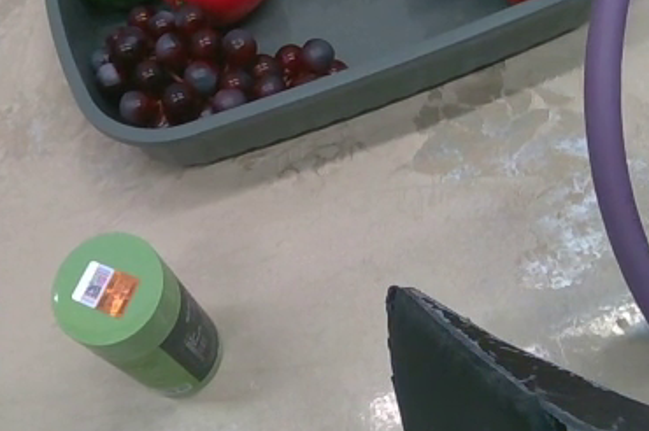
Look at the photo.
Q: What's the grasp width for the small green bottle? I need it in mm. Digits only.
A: 45
